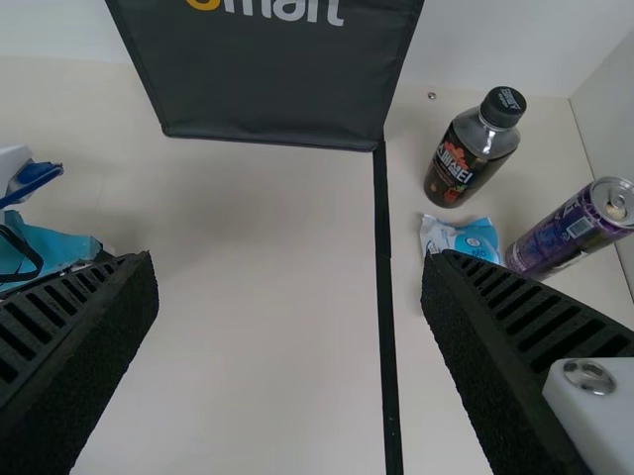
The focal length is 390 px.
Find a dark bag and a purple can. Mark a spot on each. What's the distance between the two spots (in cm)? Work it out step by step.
Dark bag: pixel (269, 71), depth ≈ 42.6 cm
Purple can: pixel (595, 218), depth ≈ 35.2 cm
Difference across the image ≈ 34.8 cm
Depth difference = 42.6 - 35.2 = 7.4 cm
Straight-line distance = sqrt(difference across the image^2 + depth difference^2) = sqrt(34.8^2 + 7.4^2) = 35.6 cm
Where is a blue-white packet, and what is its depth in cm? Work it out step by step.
Position in the image: (474, 237)
Opposite edges: (420, 237), (498, 241)
Span in pixels = sqrt((498 - 420)^2 + (241 - 237)^2) = 78 px
True span ≈ 8.7 cm
Distance = focal length * true span / span in pixels = 390 * 8.7 / 78 = 43.5 cm
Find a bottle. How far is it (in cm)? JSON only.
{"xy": [480, 139], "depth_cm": 40.1}
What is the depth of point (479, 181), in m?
0.444
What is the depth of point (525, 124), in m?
0.583
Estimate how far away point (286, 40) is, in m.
0.391
